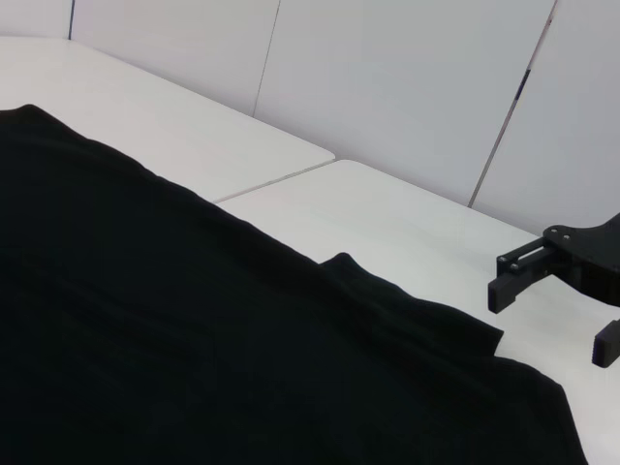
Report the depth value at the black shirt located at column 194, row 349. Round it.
0.39 m
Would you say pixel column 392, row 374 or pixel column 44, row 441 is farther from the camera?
pixel column 392, row 374
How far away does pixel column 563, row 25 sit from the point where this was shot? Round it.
0.73 m
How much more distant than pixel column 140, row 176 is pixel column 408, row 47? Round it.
0.21 m
